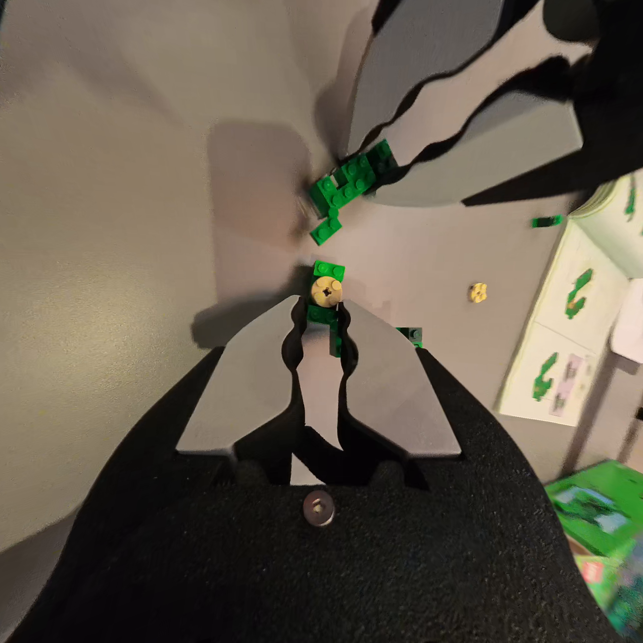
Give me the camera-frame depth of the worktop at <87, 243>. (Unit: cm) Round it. 11 centimeters
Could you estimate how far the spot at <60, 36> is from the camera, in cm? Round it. 10 centimeters
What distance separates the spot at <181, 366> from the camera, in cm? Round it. 14 centimeters
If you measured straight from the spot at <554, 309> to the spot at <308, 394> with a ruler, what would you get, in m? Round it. 0.27 meters
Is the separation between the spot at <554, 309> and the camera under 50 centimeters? yes
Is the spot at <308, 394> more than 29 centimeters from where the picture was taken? no
